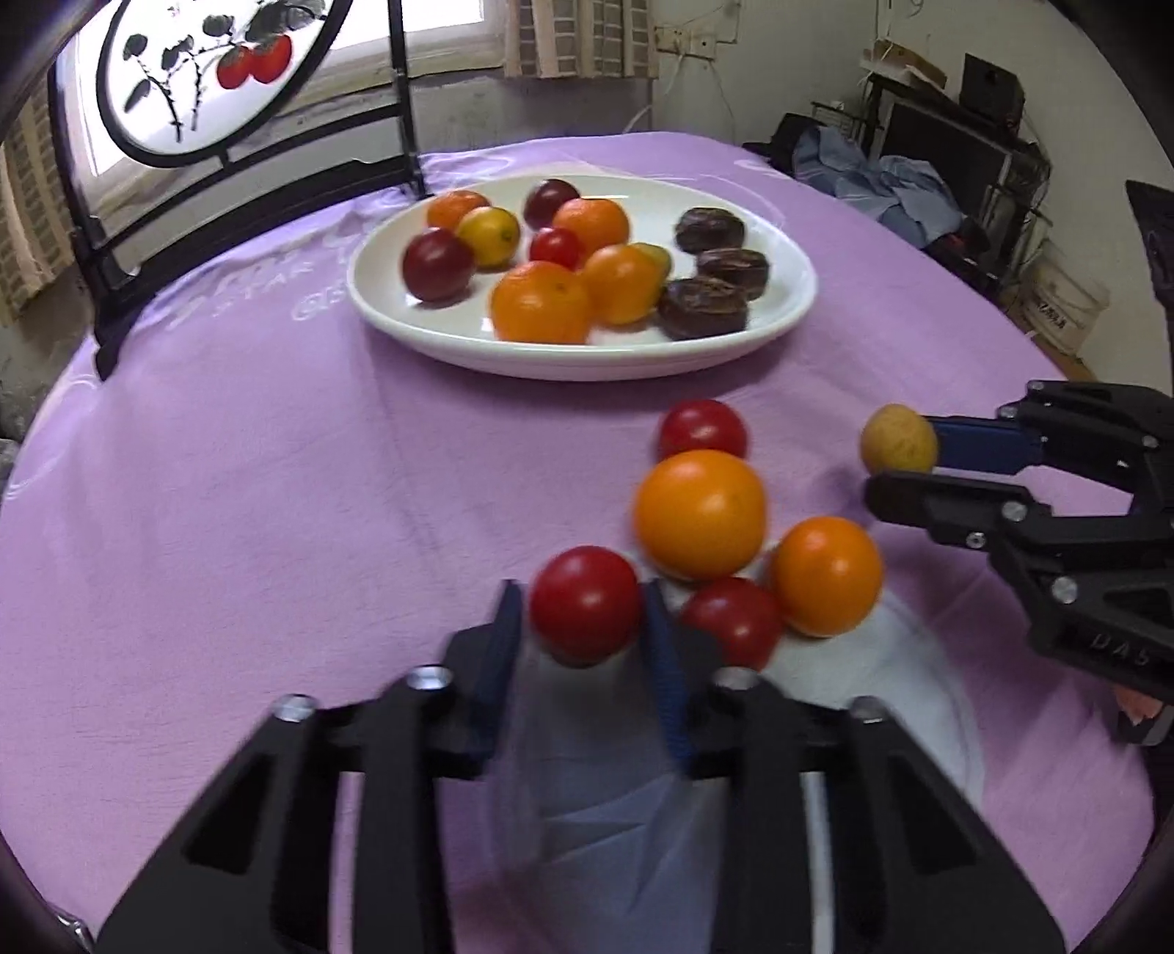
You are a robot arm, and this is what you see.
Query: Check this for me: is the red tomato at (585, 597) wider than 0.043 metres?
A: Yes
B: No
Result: B
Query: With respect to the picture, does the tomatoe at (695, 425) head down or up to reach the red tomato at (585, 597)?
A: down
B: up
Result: A
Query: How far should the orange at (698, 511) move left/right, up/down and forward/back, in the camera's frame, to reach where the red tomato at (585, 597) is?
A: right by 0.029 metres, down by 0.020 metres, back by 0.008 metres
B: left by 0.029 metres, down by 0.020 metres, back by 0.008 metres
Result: B
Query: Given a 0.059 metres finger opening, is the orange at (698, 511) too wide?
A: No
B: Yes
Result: A
